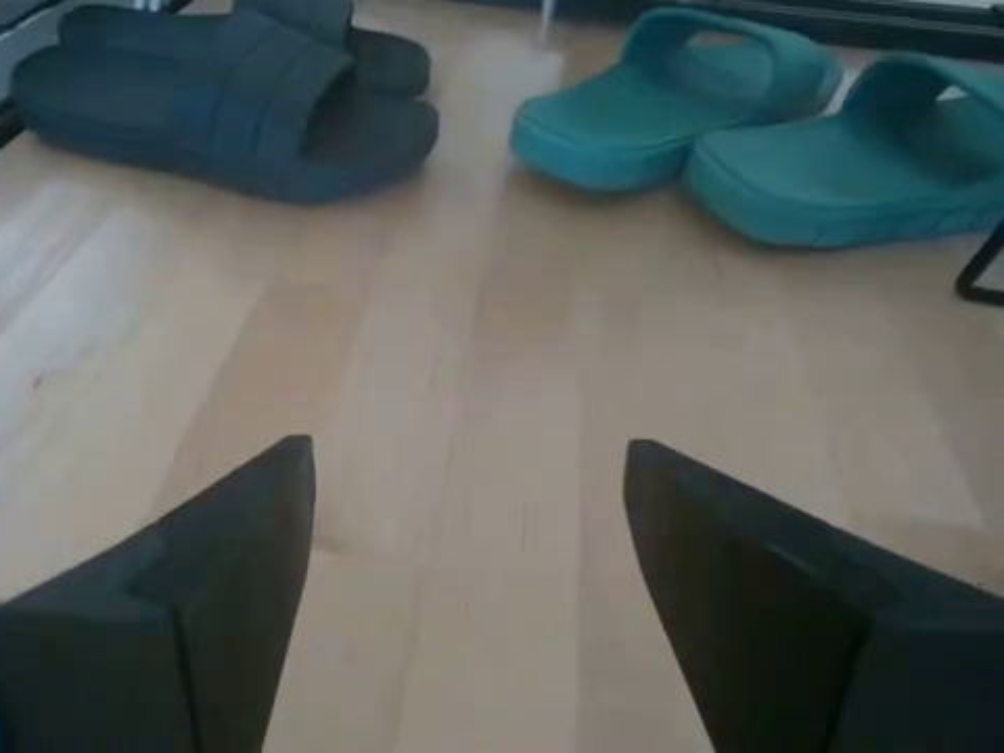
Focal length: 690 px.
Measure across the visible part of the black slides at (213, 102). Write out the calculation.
Real span ≈ 23.1 cm
Edges: (15, 102), (427, 102)
Span in pixels = 427 − 15 = 412 px
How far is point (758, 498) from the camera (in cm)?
8.4
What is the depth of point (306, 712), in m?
0.184
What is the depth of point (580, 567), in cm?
21.8
